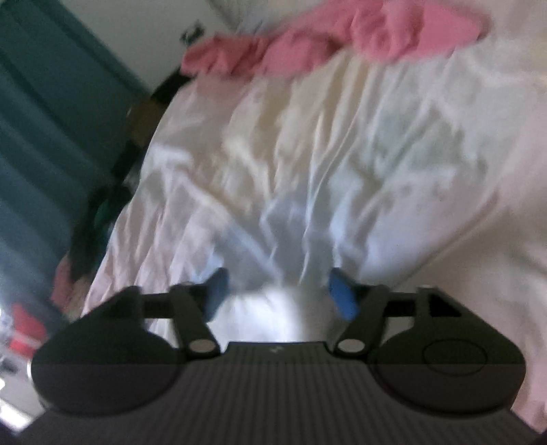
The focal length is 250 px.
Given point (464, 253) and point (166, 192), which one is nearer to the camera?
point (464, 253)

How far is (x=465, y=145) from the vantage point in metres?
0.19

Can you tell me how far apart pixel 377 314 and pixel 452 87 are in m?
0.29

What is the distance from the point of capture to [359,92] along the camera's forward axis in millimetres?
326

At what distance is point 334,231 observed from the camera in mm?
240

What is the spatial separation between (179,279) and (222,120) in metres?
0.35

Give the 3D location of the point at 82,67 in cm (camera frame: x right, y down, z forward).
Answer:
(-132.8, -98.7, 112.2)

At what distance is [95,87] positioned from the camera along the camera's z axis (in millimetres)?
1220

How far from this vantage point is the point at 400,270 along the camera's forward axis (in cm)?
18.5

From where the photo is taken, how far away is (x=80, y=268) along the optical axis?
93.4cm

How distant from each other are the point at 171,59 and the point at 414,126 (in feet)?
5.19

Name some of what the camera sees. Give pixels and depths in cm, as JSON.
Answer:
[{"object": "sheet", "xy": [307, 154], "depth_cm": 32.2}]

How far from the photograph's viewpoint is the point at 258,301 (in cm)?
23.4

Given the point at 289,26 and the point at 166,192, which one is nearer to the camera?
the point at 166,192

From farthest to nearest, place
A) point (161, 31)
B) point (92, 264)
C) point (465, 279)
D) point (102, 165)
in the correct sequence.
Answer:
point (102, 165) > point (161, 31) > point (92, 264) > point (465, 279)

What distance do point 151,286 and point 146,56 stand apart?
1629 mm

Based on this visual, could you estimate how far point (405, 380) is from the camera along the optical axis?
0.04 m

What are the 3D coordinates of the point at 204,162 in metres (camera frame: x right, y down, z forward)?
(-0.136, -0.094, 0.447)
